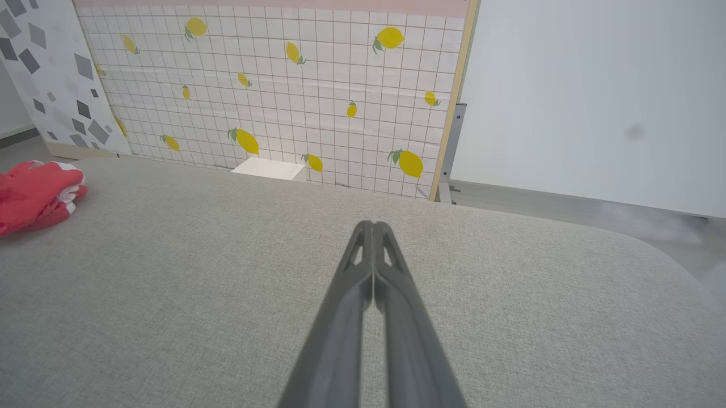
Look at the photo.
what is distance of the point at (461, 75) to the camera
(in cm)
76.5 cm.

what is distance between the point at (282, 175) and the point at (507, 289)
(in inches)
31.4 in.

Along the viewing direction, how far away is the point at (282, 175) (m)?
0.945 m.

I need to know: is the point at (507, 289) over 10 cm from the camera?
Yes.

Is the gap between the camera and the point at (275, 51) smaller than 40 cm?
No.

